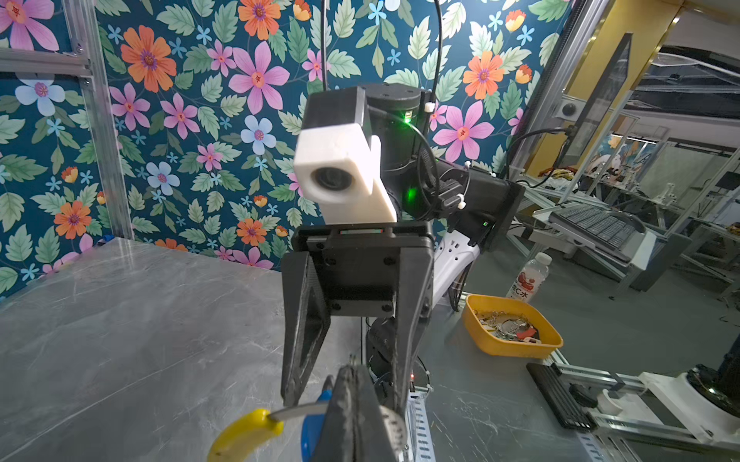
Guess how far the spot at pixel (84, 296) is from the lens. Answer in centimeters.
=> 55.1 centimeters
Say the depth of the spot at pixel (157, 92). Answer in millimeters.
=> 623 millimeters
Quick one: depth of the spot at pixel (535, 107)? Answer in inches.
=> 23.7 inches
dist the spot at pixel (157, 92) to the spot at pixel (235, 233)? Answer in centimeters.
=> 37.5 centimeters
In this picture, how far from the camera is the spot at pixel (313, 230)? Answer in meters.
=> 0.201 meters
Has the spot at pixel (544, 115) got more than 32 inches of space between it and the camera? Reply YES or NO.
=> NO
